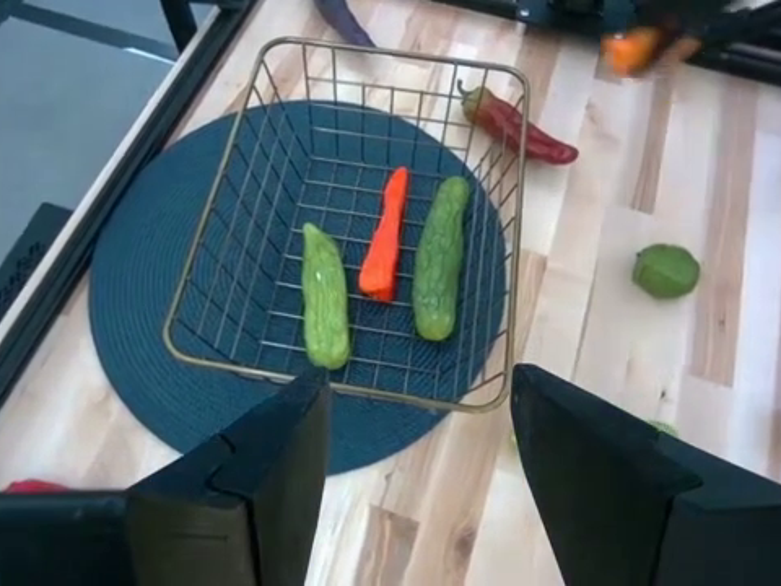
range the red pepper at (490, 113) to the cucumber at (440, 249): 174 millimetres
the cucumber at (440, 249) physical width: 41 millimetres
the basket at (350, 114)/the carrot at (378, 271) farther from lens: The basket
